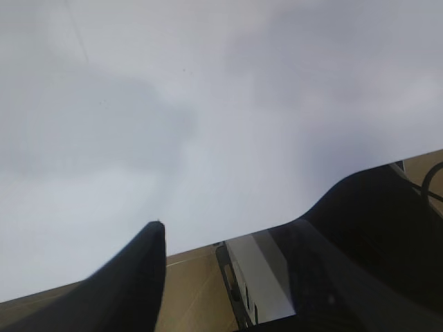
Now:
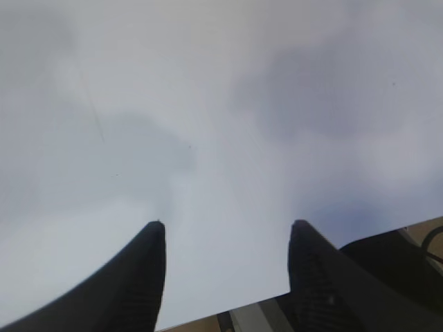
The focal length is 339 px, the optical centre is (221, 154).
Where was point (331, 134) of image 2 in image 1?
[337, 62]
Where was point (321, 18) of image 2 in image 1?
out of view
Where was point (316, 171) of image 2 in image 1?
[319, 103]
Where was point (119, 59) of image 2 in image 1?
out of view
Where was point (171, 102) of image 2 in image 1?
[162, 25]
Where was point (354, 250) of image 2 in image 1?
[353, 184]
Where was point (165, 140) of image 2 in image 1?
[156, 68]
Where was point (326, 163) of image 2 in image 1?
[329, 94]
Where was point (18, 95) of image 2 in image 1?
out of view
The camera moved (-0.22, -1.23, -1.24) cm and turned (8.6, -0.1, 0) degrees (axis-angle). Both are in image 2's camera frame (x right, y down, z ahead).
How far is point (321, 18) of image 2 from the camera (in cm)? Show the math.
Same point in image 1: out of view, so can't triangulate
Depth by eye ≈ 25.3 cm
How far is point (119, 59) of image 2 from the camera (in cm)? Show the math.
Same point in image 1: out of view, so can't triangulate
Depth by eye ≈ 23.8 cm
